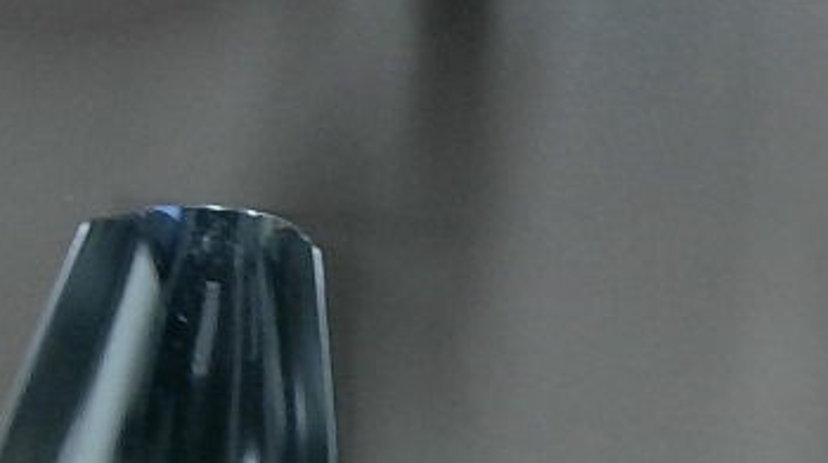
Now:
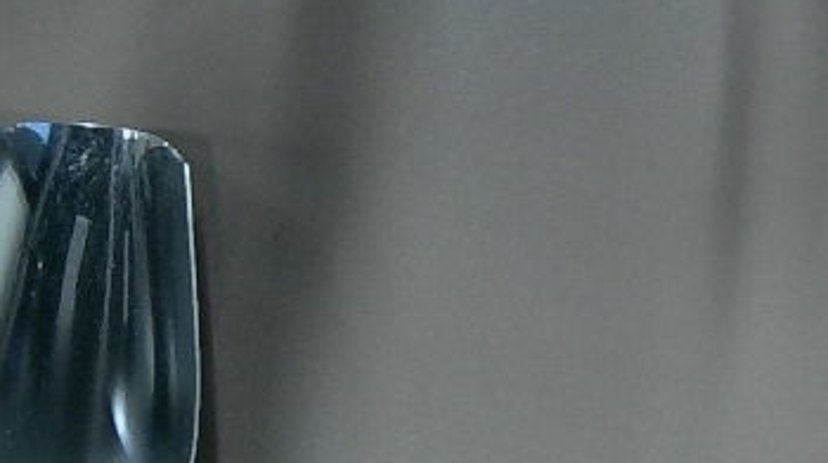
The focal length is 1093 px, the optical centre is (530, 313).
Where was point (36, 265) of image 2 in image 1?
[166, 352]
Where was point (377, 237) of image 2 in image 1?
[498, 313]
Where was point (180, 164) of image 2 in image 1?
[308, 245]
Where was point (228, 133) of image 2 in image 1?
[348, 211]
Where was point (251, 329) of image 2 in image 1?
[374, 408]
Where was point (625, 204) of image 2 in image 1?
[748, 276]
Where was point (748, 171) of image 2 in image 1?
out of view
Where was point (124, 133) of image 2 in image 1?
[248, 215]
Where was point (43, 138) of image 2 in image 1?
[176, 221]
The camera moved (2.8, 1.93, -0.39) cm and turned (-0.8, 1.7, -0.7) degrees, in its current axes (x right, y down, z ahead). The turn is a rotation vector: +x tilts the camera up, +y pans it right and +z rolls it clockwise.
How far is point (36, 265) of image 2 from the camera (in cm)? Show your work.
Match in image 1: (166, 352)
Lens distortion: small
Corrected for the turn = (166, 352) rotated by (0.8, -1.7, 0.7) degrees = (129, 332)
Disparity in x = 129 - 36 = 93 px
Pixels from centre = 129 - 530 = -401 px
Depth = (focal length * move right - pixels from centre * move ahead) / disparity = (1093 * 2.8 - (-401) * (-0.39)) / 93 = (3060.4 - 156.39) / 93 = 2904.01 / 93 = 31.2 cm
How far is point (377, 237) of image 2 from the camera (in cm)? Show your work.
Match in image 1: (498, 313)
Lens distortion: small
Corrected for the turn = (498, 313) rotated by (0.8, -1.7, 0.7) degrees = (466, 297)
Disparity in x = 466 - 377 = 89 px
Pixels from centre = 466 - 530 = -64 px
Depth = (focal length * move right - pixels from centre * move ahead) / disparity = (1093 * 2.8 - (-64) * (-0.39)) / 89 = (3060.4 - 24.96) / 89 = 3035.44 / 89 = 34.1 cm
